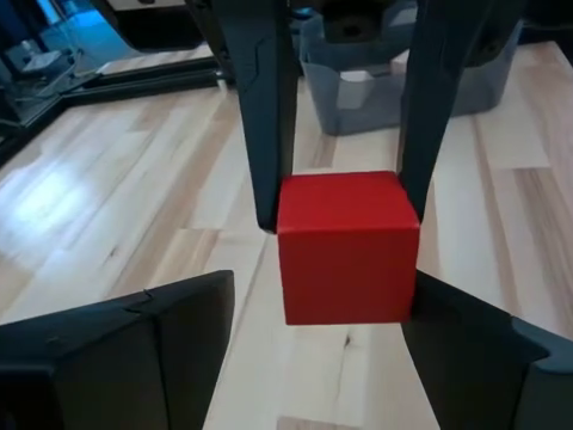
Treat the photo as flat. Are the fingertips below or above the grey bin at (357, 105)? below
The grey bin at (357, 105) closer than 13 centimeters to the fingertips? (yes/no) no
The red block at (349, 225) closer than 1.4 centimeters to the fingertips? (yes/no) no
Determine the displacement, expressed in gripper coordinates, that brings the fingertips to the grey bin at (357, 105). 6.8 centimeters to the right, 3.0 centimeters up, 30.2 centimeters forward
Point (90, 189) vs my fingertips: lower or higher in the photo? higher
